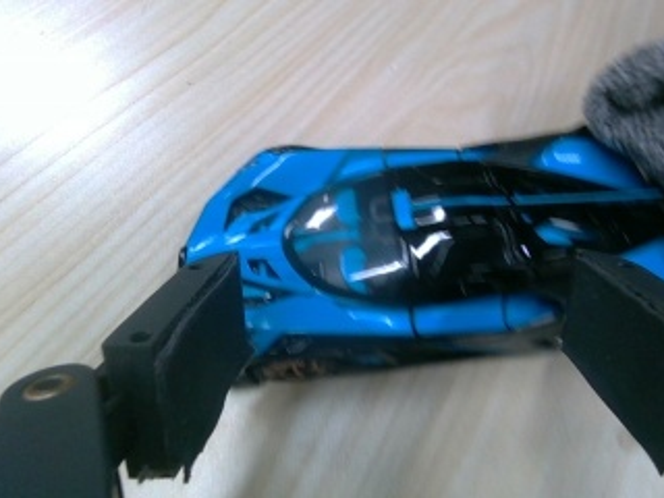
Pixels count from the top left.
- What distance is there between the blue toy car near column 420, row 258 and the spot at column 482, row 198?
- 0.027 metres
- What distance is there between the spot at column 164, row 171 and the spot at column 106, row 191?
- 0.021 metres
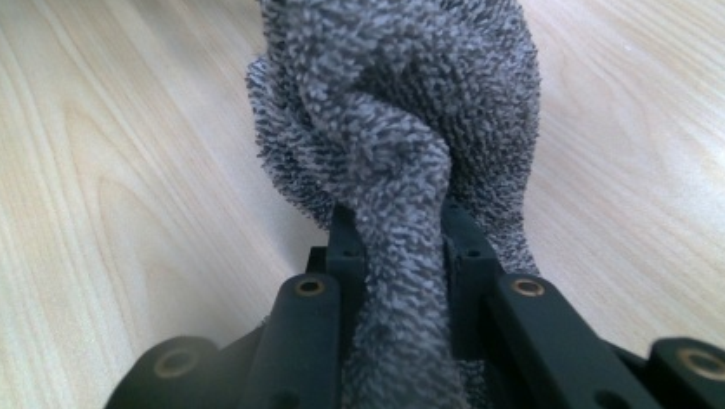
- What distance is there between the grey cloth near column 403, row 144 and the spot at column 146, row 335?
- 0.104 metres
- What distance is there between the spot at column 176, row 363 and the spot at column 94, row 64?
- 0.168 metres
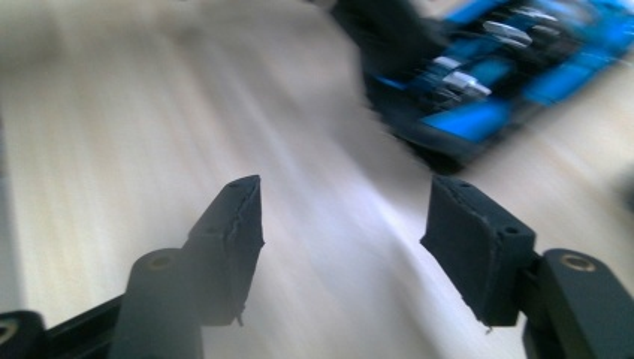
- What distance is there between the car near column 485, row 83 and the spot at column 242, row 97?
- 0.115 metres
- What distance is there between the spot at column 114, row 109 and the spot at column 480, row 201?
- 0.182 metres
